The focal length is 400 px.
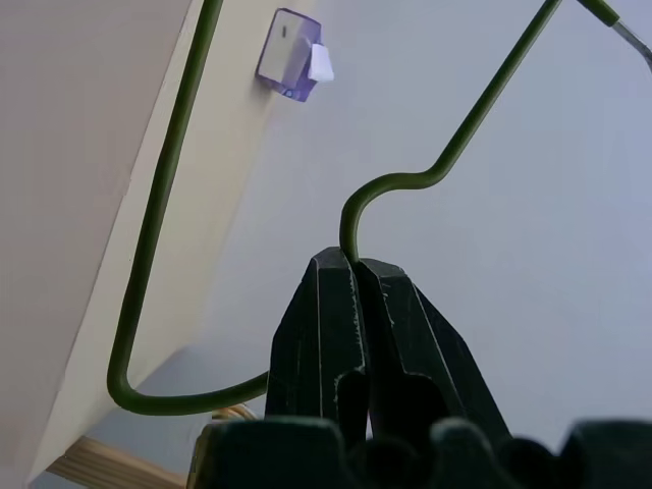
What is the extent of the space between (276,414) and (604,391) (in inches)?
31.34

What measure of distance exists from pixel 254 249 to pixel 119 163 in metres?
0.402

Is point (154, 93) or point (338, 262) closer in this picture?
point (338, 262)

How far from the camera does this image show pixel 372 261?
0.284 ft

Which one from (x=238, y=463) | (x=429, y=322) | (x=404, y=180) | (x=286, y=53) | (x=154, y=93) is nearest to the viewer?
(x=238, y=463)

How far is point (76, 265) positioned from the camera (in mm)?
298

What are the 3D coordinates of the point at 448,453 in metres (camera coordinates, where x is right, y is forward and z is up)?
(0.016, 0.052, -0.027)

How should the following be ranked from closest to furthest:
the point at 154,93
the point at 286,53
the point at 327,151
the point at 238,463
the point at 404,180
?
the point at 238,463
the point at 404,180
the point at 154,93
the point at 286,53
the point at 327,151

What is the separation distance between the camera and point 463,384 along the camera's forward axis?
6.1 cm

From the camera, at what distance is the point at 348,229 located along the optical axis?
0.097m

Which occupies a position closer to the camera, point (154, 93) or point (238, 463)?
point (238, 463)

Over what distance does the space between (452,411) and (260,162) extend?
2.114 feet

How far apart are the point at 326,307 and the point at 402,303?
0.045 ft

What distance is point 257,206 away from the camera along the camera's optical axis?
0.676m

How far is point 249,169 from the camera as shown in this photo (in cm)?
65.6

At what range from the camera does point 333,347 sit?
0.204 feet

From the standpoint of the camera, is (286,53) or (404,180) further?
(286,53)

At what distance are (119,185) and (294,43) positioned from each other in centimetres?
30.3

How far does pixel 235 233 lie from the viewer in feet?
2.227

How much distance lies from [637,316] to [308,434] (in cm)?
80.3

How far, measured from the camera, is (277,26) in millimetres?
466

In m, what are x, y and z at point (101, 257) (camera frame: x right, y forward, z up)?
(-0.162, 0.294, -0.010)

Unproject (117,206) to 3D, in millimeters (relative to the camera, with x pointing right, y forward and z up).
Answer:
(-147, 288, 27)
